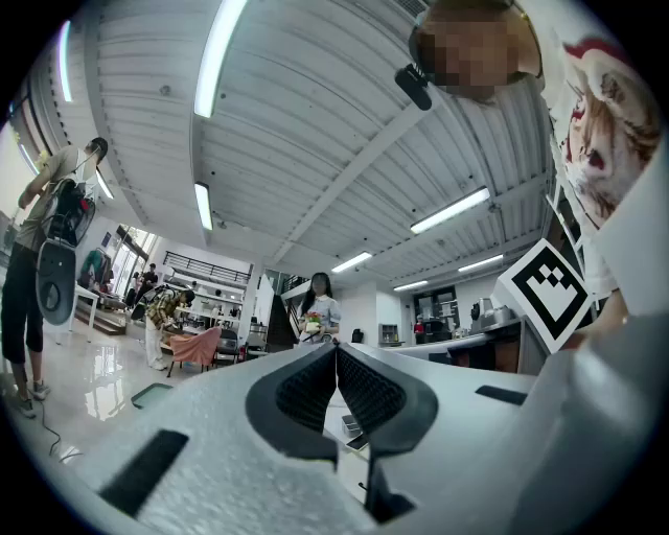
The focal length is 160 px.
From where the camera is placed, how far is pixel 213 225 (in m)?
3.046

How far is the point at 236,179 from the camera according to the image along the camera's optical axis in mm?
2037

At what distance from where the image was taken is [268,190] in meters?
2.299

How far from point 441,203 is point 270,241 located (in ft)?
12.416

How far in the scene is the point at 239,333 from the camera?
3227mm

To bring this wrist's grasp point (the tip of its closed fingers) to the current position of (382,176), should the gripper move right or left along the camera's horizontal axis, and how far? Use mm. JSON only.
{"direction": "right", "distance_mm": 654}

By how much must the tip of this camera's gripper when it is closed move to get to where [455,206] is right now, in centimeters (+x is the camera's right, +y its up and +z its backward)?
(166.7, 88.4, -169.8)

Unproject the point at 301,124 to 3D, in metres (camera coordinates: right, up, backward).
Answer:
(-0.368, 1.572, -1.388)

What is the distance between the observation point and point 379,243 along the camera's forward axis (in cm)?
361.6

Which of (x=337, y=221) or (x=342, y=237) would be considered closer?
(x=337, y=221)

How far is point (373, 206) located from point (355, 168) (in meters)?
0.853

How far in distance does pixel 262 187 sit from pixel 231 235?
1995 millimetres

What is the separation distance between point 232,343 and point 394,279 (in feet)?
17.893

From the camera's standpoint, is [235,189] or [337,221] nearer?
[235,189]

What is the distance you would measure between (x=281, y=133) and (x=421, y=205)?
236.1 centimetres

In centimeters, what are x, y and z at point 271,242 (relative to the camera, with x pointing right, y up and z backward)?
(-161.8, 58.8, -384.1)

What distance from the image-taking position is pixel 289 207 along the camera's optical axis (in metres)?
2.664

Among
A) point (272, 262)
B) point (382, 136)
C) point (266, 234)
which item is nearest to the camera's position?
point (382, 136)

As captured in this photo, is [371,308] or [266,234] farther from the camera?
[371,308]

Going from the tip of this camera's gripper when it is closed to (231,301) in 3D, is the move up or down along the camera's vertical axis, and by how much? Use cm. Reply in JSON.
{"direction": "down", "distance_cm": 79.1}

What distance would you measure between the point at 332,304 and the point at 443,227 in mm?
2816

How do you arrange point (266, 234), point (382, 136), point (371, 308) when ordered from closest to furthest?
1. point (382, 136)
2. point (266, 234)
3. point (371, 308)

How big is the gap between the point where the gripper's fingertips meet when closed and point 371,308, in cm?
541.3

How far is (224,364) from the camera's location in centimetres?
267.9

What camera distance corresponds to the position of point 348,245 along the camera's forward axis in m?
3.725

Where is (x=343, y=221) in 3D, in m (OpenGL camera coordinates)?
(0.165, 0.861, -2.944)

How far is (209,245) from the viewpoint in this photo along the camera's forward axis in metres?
3.708
